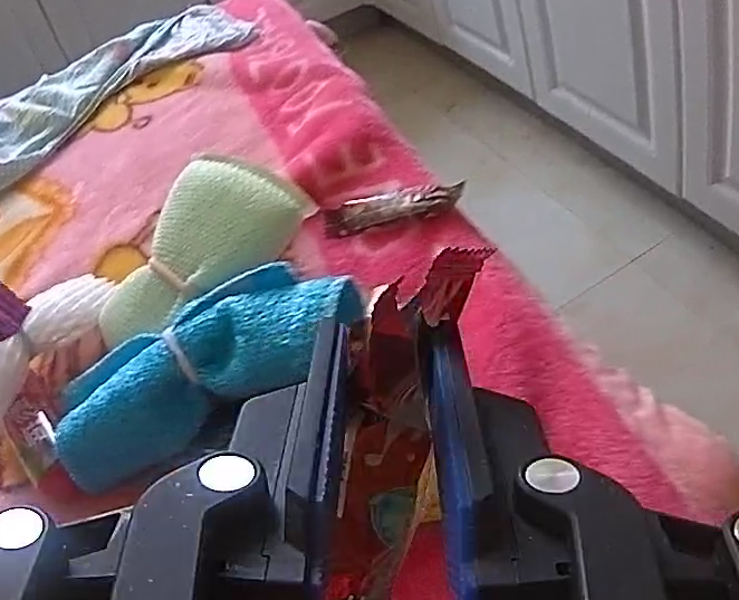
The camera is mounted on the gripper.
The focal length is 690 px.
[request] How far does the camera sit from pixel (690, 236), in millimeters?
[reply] 1040 mm
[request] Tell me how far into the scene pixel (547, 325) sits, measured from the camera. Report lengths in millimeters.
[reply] 322 mm
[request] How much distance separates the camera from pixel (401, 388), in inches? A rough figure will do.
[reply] 5 in
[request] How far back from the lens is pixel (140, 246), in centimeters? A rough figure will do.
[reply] 45 cm
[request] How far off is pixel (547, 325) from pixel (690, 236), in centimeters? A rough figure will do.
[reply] 85 cm
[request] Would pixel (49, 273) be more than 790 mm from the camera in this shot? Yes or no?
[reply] no
